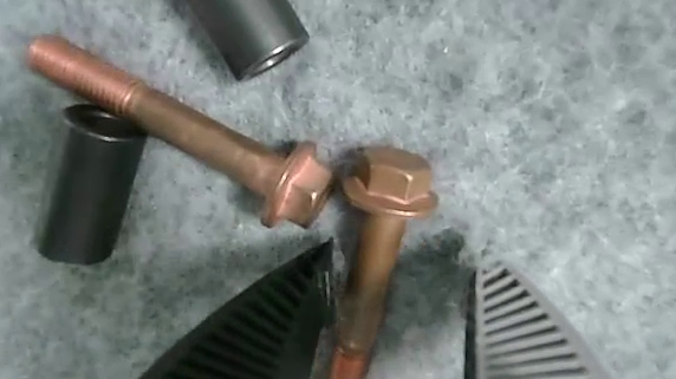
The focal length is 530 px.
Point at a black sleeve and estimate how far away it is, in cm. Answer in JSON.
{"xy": [91, 187], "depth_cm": 11.8}
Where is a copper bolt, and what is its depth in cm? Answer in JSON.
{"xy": [371, 281], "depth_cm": 12.2}
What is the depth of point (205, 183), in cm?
12.9
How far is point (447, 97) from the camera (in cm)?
11.7
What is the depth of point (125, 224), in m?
0.134
